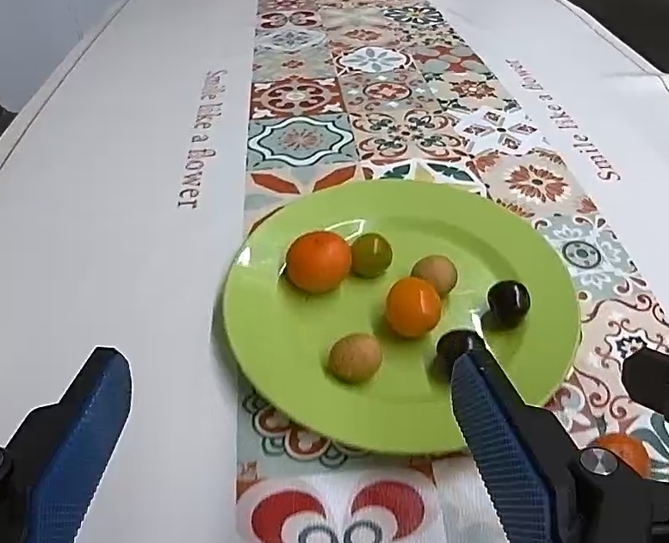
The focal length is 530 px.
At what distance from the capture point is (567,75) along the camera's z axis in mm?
601

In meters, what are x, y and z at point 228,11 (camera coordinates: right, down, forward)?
(-0.171, -0.427, 0.785)

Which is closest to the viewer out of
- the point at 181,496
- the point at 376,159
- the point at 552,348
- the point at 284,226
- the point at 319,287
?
the point at 181,496

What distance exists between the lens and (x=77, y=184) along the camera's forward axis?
438 millimetres

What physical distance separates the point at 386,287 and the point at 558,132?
28.9cm

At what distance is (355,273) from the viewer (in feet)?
1.14

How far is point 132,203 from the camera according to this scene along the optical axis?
1.366ft

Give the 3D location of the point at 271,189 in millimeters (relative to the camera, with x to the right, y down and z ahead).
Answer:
(-51, -67, 427)

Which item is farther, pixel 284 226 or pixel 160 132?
pixel 160 132

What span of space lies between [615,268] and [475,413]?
307 mm

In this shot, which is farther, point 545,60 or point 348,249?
point 545,60

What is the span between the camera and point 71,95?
1.893ft

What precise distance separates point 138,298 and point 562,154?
1.290ft

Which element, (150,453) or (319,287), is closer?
(150,453)

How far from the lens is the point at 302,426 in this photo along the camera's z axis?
25.6 centimetres

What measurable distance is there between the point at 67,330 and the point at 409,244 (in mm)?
241

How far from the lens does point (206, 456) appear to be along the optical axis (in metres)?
0.26

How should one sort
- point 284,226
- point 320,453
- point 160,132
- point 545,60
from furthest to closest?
point 545,60 > point 160,132 > point 284,226 > point 320,453

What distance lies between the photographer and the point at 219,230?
1.285ft

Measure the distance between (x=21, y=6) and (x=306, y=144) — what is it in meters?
1.36

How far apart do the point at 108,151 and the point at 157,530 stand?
1.227 ft

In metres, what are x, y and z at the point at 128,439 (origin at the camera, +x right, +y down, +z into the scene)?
(-0.111, 0.095, 0.266)

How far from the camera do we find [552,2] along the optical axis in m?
0.85
